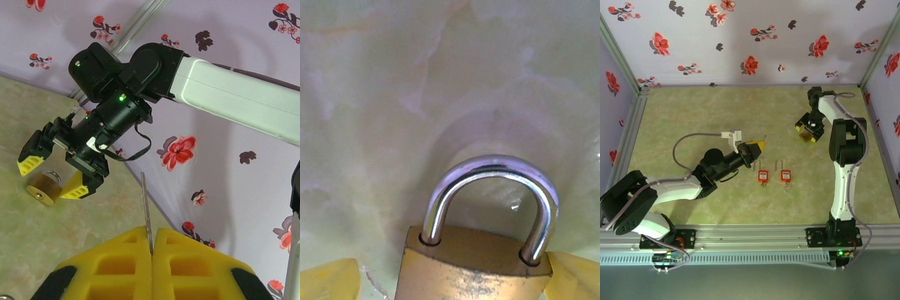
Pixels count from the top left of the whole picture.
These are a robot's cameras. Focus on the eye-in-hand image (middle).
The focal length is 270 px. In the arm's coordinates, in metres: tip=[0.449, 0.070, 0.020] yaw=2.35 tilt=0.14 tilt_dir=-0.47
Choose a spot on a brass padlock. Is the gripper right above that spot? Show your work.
Brass padlock: pixel (474, 279)
Where the gripper would land: (450, 268)
Gap right in the image ~ 0.008 m
Gap up in the image ~ 0.008 m (measured in the arm's xy plane; from this camera angle, the point appears below the landing spot)
Image right, in the arm's axes = (cos(yaw), sin(yaw)) = (cos(2.35), sin(2.35)) = (-0.703, 0.711)
Image up, in the arm's axes = (-sin(yaw), cos(yaw)) = (-0.711, -0.703)
Move = gap right * image right + gap up * image up = 0.008 * (-0.703, 0.711) + 0.008 * (-0.711, -0.703) = (-0.011, 0.000) m
Target = tip + move = (0.449, 0.070) + (-0.011, 0.000) = (0.438, 0.070) m
Length of the move = sqrt((-0.011)**2 + 0.000**2) = 0.011 m
Lined up (within 0.02 m)? 0.011 < 0.02, so yes
